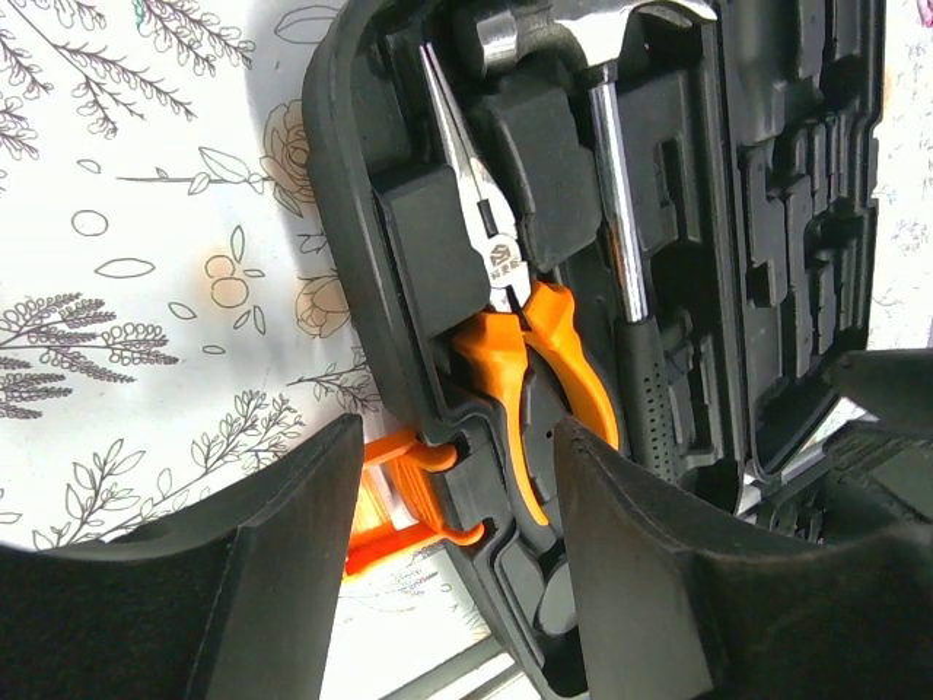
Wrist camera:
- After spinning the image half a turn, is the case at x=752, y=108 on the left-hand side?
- yes
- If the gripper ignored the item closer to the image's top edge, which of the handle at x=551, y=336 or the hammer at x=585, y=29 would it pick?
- the handle
